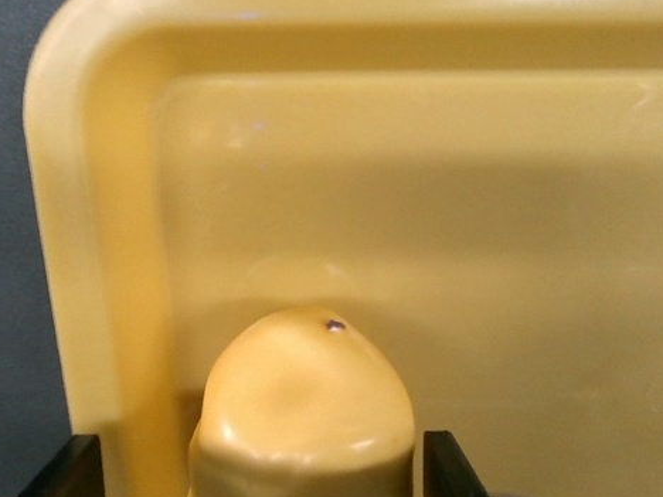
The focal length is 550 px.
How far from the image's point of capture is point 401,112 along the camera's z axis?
0.159 metres

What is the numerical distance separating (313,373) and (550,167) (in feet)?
0.308

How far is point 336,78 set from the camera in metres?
0.155

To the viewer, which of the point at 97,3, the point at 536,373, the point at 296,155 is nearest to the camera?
the point at 97,3

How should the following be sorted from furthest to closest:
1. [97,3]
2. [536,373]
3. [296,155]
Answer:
[536,373]
[296,155]
[97,3]

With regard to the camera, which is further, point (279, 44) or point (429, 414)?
point (429, 414)

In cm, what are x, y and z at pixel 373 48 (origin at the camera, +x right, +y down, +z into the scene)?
(1.1, -5.2, 14.6)

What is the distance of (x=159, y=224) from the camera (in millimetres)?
159

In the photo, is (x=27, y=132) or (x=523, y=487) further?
(x=523, y=487)

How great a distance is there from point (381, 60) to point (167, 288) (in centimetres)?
9.1

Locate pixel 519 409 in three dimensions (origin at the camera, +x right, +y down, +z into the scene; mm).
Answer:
(64, 55, 189)

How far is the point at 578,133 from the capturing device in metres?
0.166

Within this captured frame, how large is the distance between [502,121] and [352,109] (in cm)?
4.4

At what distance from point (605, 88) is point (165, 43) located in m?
0.124

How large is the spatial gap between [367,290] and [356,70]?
0.066 meters

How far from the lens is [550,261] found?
0.176m

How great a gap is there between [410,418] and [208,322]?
0.068 metres

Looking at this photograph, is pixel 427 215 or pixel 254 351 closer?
pixel 254 351

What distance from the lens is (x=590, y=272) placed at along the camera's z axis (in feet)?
0.586

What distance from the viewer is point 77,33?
0.124m

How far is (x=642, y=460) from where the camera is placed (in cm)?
20.0

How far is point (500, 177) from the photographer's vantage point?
0.167 m

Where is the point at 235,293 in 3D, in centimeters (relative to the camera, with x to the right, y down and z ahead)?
(-3.0, 1.4, 16.8)
